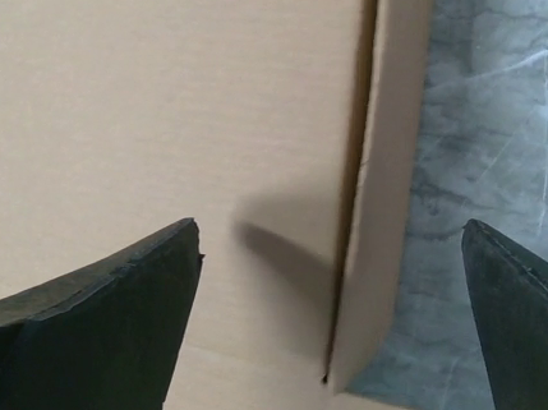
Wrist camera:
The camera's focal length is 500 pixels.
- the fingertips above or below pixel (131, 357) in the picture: above
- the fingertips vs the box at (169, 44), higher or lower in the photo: lower
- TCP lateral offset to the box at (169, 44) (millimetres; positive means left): +53
